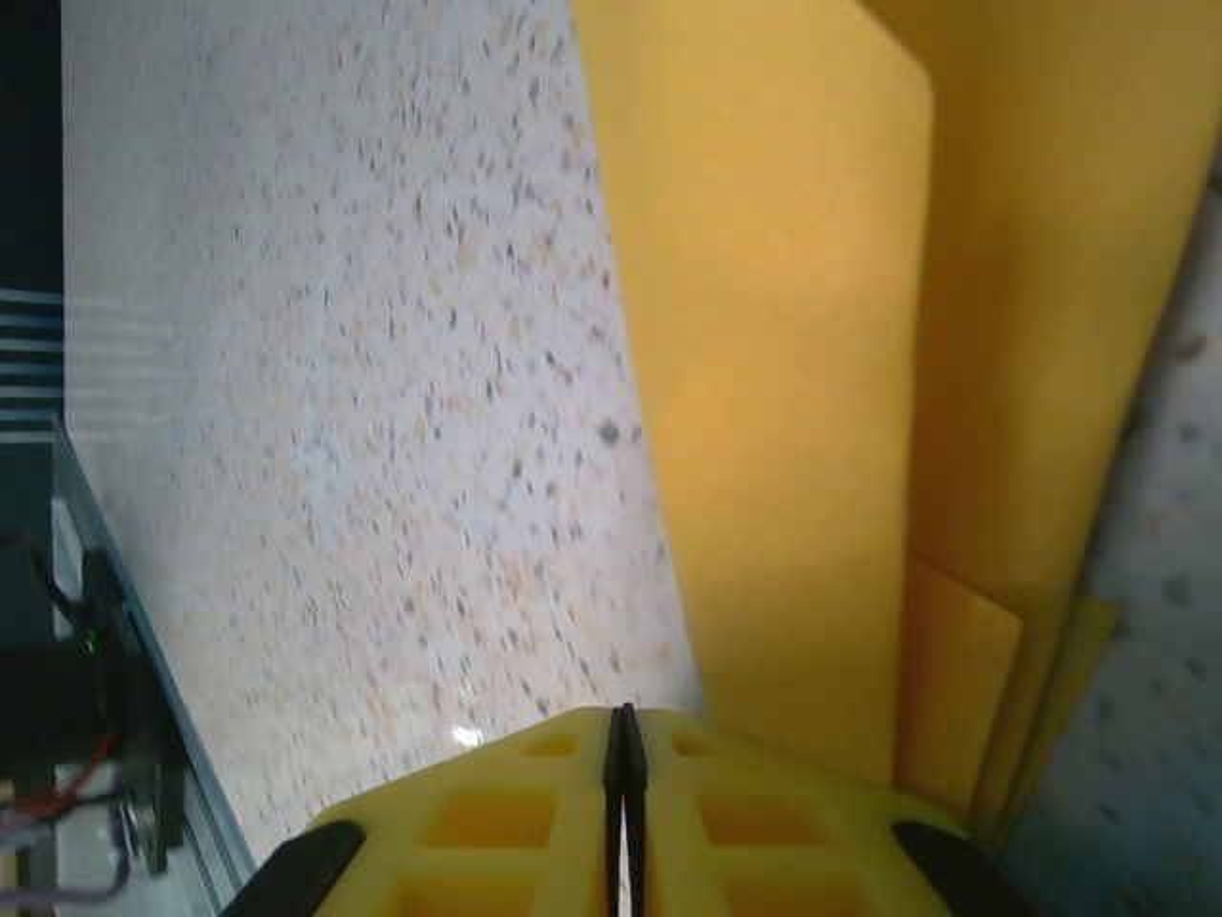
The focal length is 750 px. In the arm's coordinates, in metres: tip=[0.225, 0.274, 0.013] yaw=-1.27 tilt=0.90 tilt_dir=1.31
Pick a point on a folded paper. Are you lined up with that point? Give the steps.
Folded paper: at (764, 383)
Going straight down, the gripper lands at: (671, 726)
Offset right in the image ≈ 0.021 m
Offset up in the image ≈ 0.043 m
Image right, in the arm's axes = (cos(yaw), sin(yaw)) = (cos(-1.27), sin(-1.27)) = (0.296, -0.955)
Image up, in the arm's axes = (-sin(yaw), cos(yaw)) = (0.955, 0.296)
Move = offset right × image right + offset up × image up = 0.021 × (0.296, -0.955) + 0.043 × (0.955, 0.296) = (0.047, -0.007) m
Target = tip + move = (0.225, 0.274) + (0.047, -0.007) = (0.272, 0.267) m
Distance to move = √(0.047² + (-0.007)²) = 0.048 m
Lined up (within 0.02 m)? 0.048 ≥ 0.02, so no
